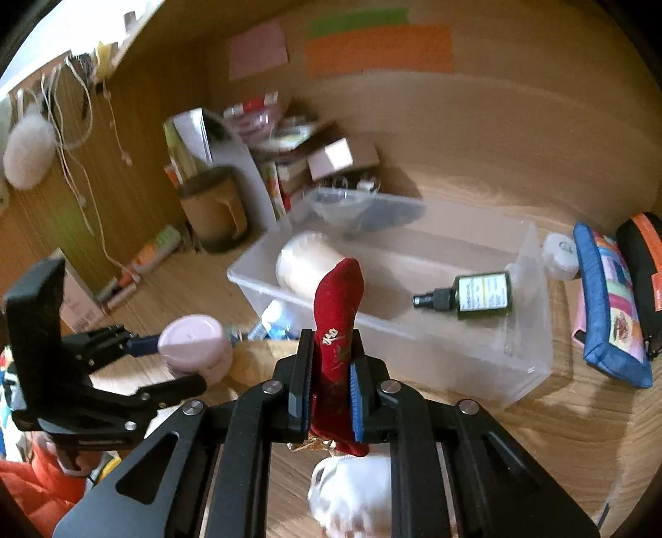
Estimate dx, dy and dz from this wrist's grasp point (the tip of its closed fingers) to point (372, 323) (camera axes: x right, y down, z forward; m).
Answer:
(0.027, -0.006, 0.026)

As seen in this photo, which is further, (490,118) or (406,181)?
(406,181)

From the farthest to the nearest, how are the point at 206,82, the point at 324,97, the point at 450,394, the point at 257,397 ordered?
the point at 206,82, the point at 324,97, the point at 450,394, the point at 257,397

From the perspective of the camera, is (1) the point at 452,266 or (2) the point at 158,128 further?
(2) the point at 158,128

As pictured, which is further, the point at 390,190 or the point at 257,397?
the point at 390,190

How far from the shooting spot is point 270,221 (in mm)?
387

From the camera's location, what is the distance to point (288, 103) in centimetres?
31.8

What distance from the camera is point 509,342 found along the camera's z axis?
7.35 inches

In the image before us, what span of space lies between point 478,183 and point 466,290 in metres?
0.181

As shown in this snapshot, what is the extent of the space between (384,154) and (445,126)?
0.335ft

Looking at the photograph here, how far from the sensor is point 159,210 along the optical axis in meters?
0.410

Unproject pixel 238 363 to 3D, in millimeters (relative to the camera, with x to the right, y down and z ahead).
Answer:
(-83, 83, 219)

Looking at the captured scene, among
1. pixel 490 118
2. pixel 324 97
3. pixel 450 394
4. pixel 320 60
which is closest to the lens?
pixel 450 394

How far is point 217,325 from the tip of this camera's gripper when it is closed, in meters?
0.108

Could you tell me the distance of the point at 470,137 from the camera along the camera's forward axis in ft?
0.808

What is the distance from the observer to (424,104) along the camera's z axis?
252mm

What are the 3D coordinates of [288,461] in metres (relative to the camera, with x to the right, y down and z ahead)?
(-0.030, 0.146, 0.160)

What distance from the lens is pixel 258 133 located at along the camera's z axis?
308 mm

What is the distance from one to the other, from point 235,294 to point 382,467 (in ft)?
0.829

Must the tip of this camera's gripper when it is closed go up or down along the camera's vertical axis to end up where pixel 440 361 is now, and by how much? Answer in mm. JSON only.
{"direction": "down", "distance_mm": 20}

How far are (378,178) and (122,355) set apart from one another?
1.301 feet

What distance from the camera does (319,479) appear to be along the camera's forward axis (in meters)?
0.146

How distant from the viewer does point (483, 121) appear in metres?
0.223

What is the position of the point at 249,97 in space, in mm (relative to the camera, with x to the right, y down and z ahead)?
(-143, -328, 374)

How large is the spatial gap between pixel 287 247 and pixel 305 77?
0.283 m

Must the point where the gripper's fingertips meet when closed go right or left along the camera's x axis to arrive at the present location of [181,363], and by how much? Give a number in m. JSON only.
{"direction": "left", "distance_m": 0.108}

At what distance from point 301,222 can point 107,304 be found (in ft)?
1.206
